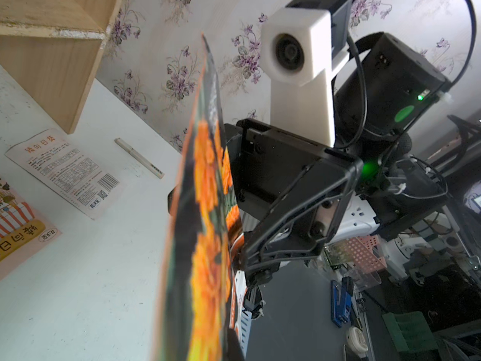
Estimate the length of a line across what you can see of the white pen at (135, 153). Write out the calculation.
Physical size ≈ 13.2 cm
Opposite edges: (116, 138), (162, 176)
Size in pixels = sqrt((162 - 116)^2 + (176 - 138)^2) = 60 px
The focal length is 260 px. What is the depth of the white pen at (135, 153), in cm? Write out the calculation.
Depth = focal length * physical size / size in pixels = 260 * 13.2 / 60 = 57.2 cm
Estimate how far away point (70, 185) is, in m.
0.46
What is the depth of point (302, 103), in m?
0.17
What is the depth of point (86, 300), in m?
0.38
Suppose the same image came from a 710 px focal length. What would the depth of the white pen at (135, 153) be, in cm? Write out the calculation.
Depth = focal length * physical size / size in pixels = 710 * 13.2 / 60 = 156.2 cm
